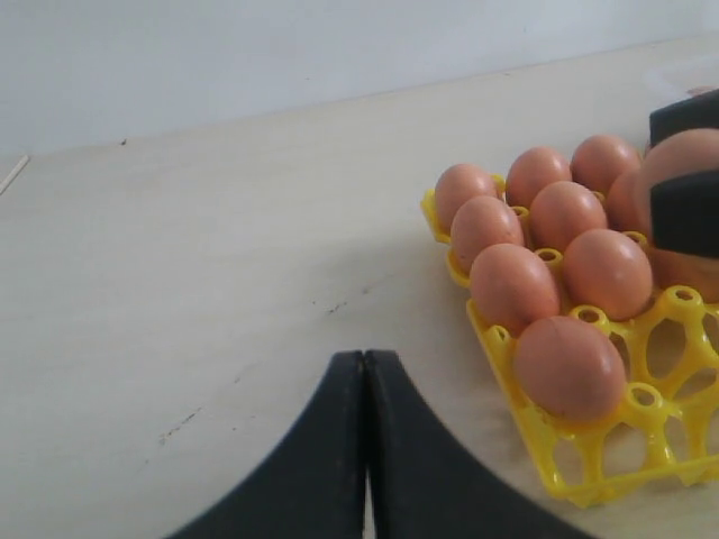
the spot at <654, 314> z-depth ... 10.3 in.
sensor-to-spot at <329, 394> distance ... 3.8 in.
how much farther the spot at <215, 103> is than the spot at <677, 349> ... 14.7 in.
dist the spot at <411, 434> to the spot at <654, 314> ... 8.7 in.
